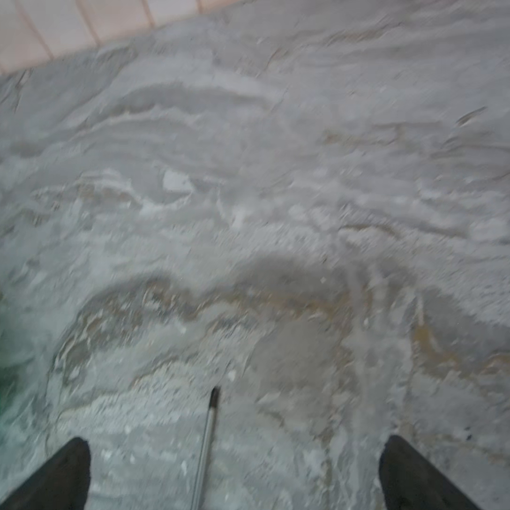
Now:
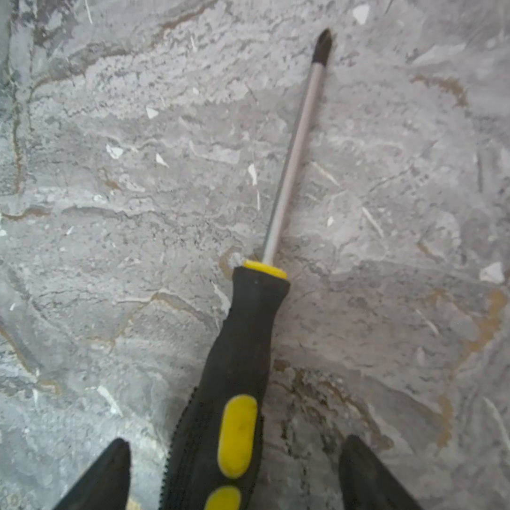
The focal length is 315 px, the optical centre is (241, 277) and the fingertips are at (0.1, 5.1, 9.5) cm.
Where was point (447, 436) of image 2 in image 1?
out of view
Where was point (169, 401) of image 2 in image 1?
out of view
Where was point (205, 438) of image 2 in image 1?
out of view
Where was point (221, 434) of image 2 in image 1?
out of view
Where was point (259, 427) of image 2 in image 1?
out of view
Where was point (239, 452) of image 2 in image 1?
out of view
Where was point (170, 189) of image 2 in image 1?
[138, 479]
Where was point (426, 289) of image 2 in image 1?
out of view
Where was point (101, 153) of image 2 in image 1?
[98, 456]
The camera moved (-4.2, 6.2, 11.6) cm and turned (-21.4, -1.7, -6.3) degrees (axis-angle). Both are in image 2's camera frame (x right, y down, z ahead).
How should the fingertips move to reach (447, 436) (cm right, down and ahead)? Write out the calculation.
In image 1: out of view, so can't triangulate
Estimated depth ≈ 9.5 cm
Right of the camera ≈ 6.3 cm
Down from the camera ≈ 4.5 cm
From the fingertips = (right, down, depth) - fingertips = (6.3, 4.5, 9.5) - (0.1, 5.1, 9.5) = (6.2, -0.6, 0.0) cm
If I closed now, would that point be between the fingertips? no
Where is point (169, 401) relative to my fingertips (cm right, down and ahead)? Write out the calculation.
In image 1: out of view, so can't triangulate
Estimated depth ≈ 11.4 cm
Right of the camera ≈ -2.6 cm
Down from the camera ≈ 4.2 cm
From the fingertips = (right, down, depth) - fingertips = (-2.6, 4.2, 11.4) - (0.1, 5.1, 9.5) = (-2.7, -0.9, 1.9) cm
If I closed now, would that point be between the fingertips? no
